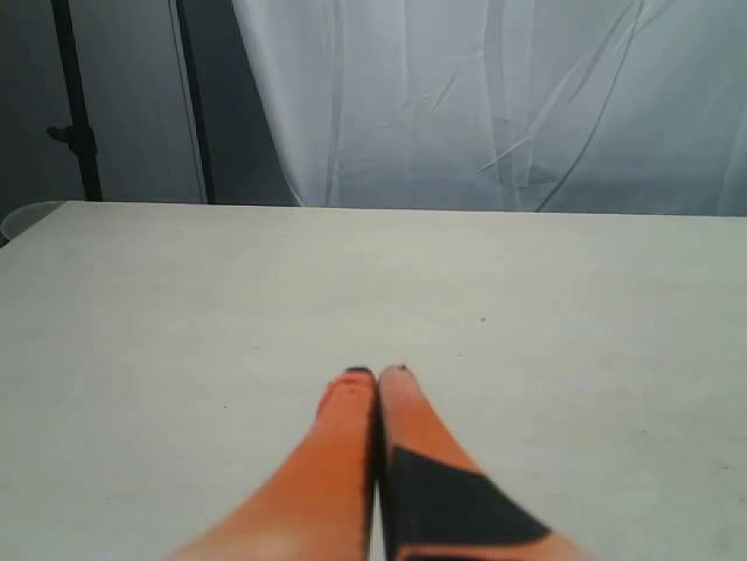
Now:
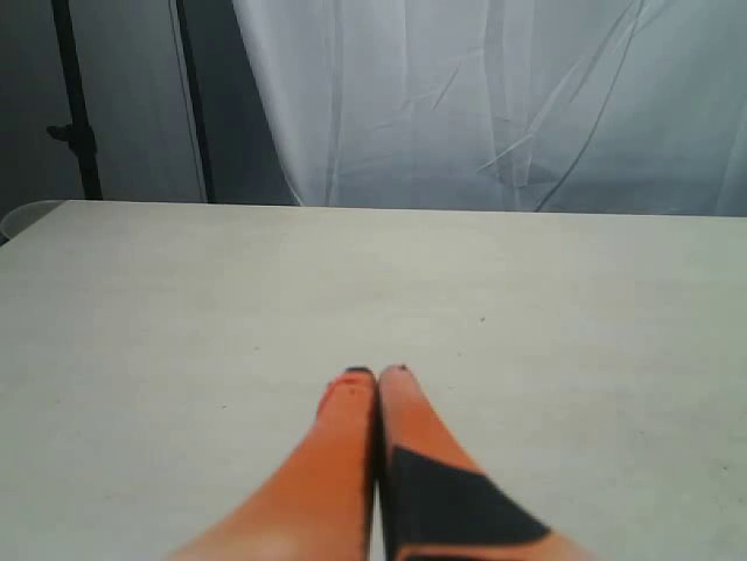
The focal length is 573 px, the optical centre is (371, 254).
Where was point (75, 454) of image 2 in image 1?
[74, 454]
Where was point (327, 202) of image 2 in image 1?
[327, 203]
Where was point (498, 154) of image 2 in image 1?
[499, 155]
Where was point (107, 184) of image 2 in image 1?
[108, 184]
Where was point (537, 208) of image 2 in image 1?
[538, 208]
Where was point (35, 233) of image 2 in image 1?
[35, 233]
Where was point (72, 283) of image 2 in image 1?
[72, 283]
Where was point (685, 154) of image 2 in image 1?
[685, 155]
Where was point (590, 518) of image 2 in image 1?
[589, 518]
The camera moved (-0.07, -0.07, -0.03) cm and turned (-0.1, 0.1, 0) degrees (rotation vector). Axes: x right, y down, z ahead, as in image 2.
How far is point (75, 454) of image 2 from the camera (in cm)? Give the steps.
Match in image 1: (74, 454)
Lens distortion: small
With the camera's turn undone = (74, 454) rotated by (0.1, -0.1, 0) degrees = (73, 453)
Disparity in x = 73 - 75 = -2 px, too small to triangulate
Depth ≈ 34.0 cm
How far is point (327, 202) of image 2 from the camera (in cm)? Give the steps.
Match in image 1: (327, 203)
Lens distortion: small
With the camera's turn undone = (327, 203) rotated by (0.1, -0.1, 0) degrees = (326, 202)
Disparity in x = 326 - 327 = -1 px, too small to triangulate
Depth ≈ 74.1 cm
